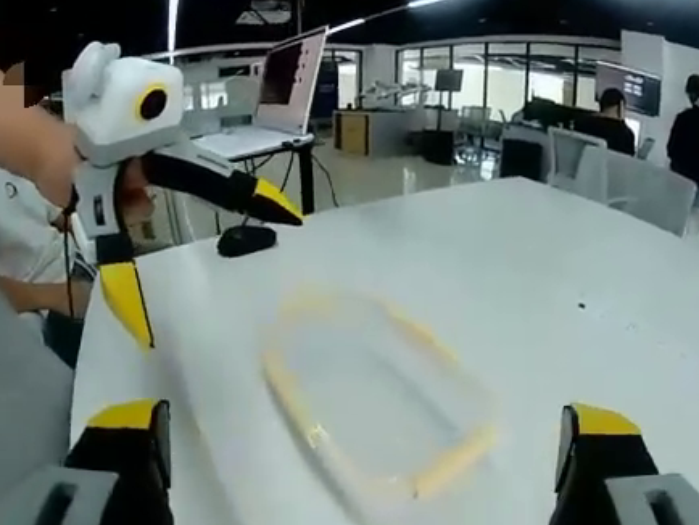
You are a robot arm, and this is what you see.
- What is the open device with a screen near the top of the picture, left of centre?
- A laptop
- From the camera, how far is the laptop at column 271, row 105? No need to be exact. Use a full sentence.
- The laptop at column 271, row 105 is at a depth of 778 millimetres.
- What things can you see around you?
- White table, clear yellow-edged item, another gripper, laptop, black mouse, chairs, people
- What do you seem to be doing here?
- Handling a clear, yellow-edged item at a table
- Can you tell how far the dark mouse at column 244, row 240 is from the camera? No need to be exact. Use a full sentence.
- As far as I can tell, the dark mouse at column 244, row 240 is 531 millimetres from the camera.
